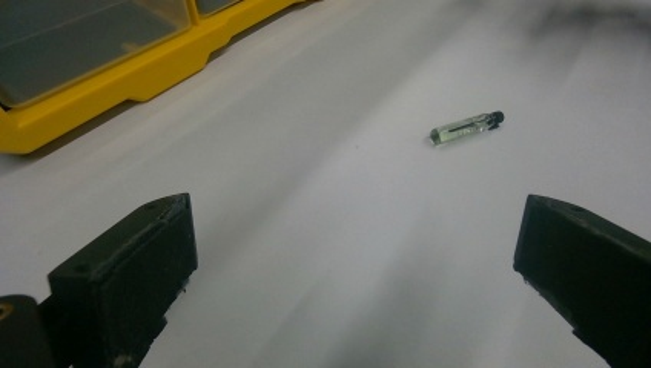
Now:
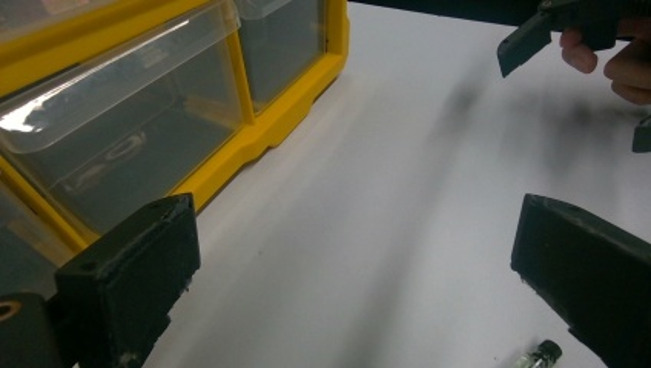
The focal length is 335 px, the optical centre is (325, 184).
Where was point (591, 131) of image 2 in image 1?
[585, 24]
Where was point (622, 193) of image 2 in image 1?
[592, 63]
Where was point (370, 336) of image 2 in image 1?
[374, 102]
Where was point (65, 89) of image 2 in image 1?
out of view
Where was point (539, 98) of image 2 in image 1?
[549, 0]
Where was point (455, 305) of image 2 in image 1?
[438, 98]
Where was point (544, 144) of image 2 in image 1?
[540, 27]
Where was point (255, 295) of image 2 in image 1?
[296, 74]
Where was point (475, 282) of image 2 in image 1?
[456, 90]
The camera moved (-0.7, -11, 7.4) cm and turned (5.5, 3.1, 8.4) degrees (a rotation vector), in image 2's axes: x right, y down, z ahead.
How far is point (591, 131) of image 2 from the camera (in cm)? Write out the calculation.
Same point in image 1: (585, 24)
Lens distortion: small
With the camera's turn undone = (585, 24) rotated by (-5.5, -3.1, -8.4) degrees = (525, 35)
Parallax in y = 35 - 131 = -96 px
Pixels from centre = 35 - 184 = -149 px
Depth = (focal length × move down - pixels from centre × move ahead) / parallax = (335 × (-11) - (-149) × 7.4) / (-96) = (-3685 - (-1102.6)) / (-96) = -2582.4 / (-96) = 26.9 cm
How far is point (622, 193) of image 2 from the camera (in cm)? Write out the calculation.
Same point in image 1: (592, 63)
Lens distortion: small
With the camera's turn undone = (592, 63) rotated by (-5.5, -3.1, -8.4) degrees = (539, 69)
Parallax in y = 69 - 193 = -124 px
Pixels from centre = 69 - 184 = -115 px
Depth = (focal length × move down - pixels from centre × move ahead) / parallax = (335 × (-11) - (-115) × 7.4) / (-124) = (-3685 - (-851)) / (-124) = -2834 / (-124) = 22.9 cm
